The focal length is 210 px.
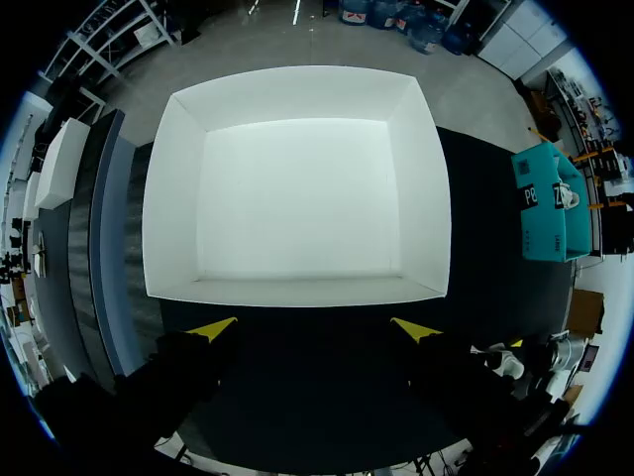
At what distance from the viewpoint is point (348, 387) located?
0.347 metres

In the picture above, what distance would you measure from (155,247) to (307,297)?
0.713 ft

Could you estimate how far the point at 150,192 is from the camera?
0.692 ft

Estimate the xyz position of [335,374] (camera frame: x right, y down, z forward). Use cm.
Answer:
(3.9, 25.3, 34.7)

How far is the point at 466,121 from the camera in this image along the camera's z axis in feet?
1.115

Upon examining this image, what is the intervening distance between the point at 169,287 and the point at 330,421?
1.421ft

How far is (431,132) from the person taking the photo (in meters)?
0.211

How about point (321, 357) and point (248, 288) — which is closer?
point (248, 288)

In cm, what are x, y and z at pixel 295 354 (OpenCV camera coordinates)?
(-3.6, 20.5, 34.7)

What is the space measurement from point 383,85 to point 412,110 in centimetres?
5.9

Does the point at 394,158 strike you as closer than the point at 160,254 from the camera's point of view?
No

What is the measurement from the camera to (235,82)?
0.225m

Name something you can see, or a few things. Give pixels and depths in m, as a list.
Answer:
- box (298, 83): 0.247 m

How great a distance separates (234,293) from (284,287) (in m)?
0.075

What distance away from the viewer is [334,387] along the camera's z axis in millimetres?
347

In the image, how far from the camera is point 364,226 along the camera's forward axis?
1.139 ft

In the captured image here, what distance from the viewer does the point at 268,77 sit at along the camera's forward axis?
22.7 cm
